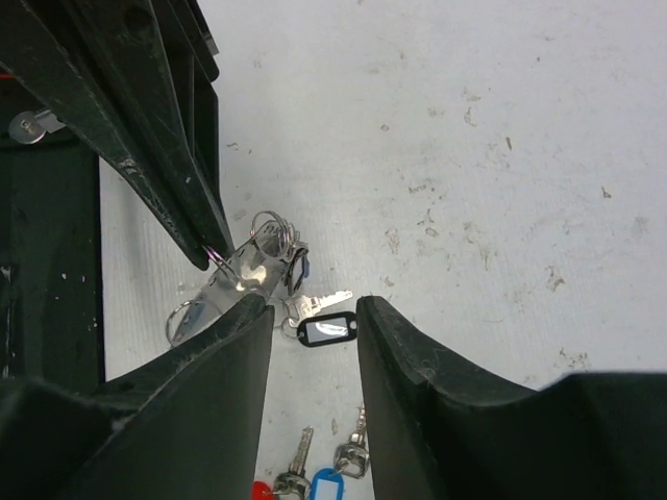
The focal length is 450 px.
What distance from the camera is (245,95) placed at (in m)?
0.39

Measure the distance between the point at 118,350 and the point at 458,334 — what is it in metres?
0.25

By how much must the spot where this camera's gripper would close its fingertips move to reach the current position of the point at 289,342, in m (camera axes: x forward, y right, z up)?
(0.186, -0.026, -0.050)

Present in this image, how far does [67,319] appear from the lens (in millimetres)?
325

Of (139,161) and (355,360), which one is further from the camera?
(355,360)

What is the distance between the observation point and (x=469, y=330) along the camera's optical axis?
0.35 m

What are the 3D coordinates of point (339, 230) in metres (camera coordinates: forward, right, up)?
(0.362, 0.004, 0.015)

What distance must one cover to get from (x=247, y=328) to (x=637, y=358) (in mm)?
360

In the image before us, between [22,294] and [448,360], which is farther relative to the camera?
[22,294]

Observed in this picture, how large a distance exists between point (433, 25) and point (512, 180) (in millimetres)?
168

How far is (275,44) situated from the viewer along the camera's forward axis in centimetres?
40.5

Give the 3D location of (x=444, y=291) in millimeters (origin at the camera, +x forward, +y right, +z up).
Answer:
(355, 86, -32)

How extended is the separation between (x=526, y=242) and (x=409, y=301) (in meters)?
0.11

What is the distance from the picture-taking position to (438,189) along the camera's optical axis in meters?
0.38

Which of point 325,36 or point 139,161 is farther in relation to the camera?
point 325,36

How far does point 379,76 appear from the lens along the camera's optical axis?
40.5 centimetres

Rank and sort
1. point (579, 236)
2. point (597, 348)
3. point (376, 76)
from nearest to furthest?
point (597, 348) < point (579, 236) < point (376, 76)

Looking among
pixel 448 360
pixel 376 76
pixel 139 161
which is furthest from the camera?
pixel 376 76

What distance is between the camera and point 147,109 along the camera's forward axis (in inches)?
5.41

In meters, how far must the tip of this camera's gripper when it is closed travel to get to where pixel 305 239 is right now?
0.21

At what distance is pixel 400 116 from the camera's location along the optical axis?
0.40 m

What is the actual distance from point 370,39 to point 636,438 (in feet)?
1.43

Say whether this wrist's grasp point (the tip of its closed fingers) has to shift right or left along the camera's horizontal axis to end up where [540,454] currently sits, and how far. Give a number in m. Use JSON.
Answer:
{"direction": "right", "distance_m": 0.023}

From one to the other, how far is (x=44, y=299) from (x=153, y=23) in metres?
0.28

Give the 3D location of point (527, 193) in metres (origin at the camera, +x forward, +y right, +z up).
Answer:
(0.385, 0.164, 0.048)

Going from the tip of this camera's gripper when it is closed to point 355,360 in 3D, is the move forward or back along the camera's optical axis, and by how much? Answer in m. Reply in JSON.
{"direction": "forward", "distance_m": 0.185}

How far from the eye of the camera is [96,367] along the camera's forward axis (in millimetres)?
318
